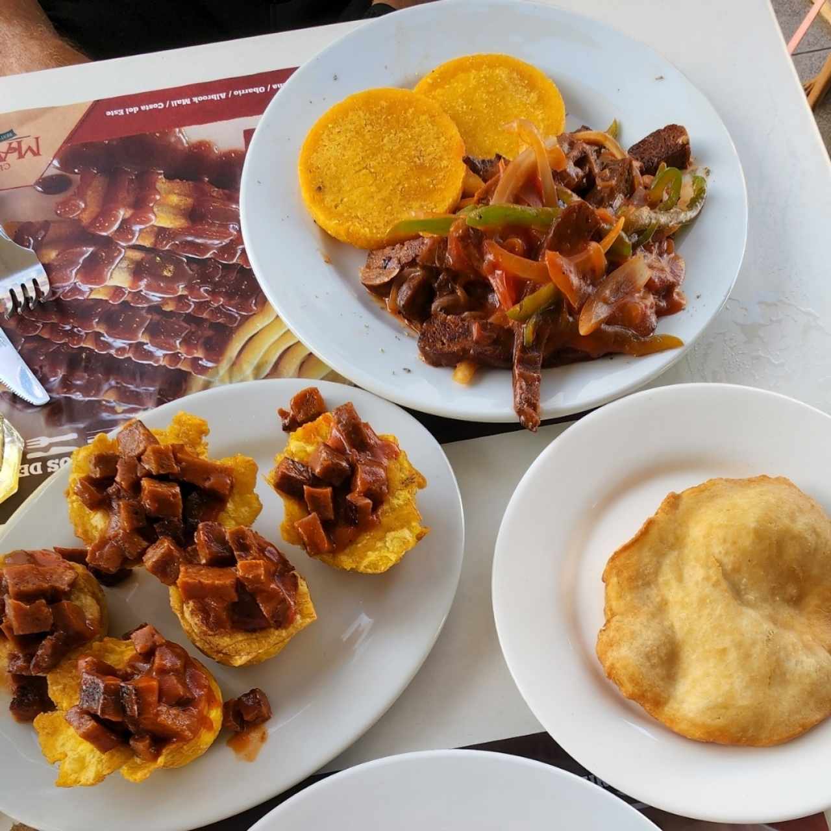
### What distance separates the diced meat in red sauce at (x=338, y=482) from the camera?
It's roughly 48.1 cm from the lens.

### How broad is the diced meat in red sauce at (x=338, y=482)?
I'd say 4.7 cm.

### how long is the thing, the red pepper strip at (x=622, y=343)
Maybe 5.5 cm.

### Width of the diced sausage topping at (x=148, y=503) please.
6.5 cm

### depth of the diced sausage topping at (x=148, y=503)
Close to 46.7 cm.

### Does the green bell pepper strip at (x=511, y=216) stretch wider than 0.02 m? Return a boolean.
False

